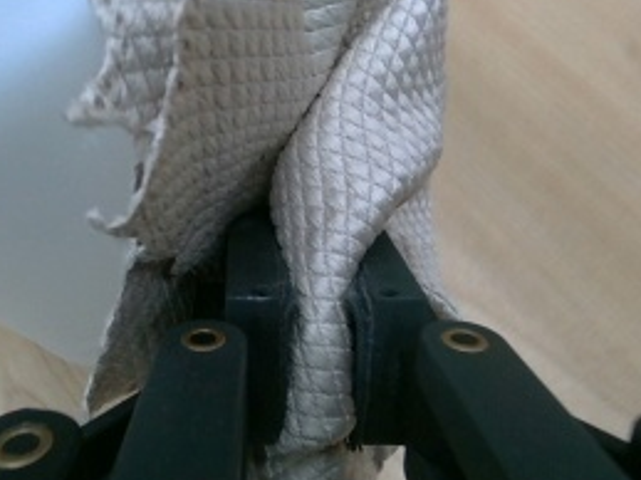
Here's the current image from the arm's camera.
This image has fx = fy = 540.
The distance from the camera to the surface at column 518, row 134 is 18 cm.
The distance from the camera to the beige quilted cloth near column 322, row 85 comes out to 9 cm.
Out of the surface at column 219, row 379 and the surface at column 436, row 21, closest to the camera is the surface at column 219, row 379.
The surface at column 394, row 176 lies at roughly 9 cm from the camera.
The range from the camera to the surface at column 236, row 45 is 7 cm.
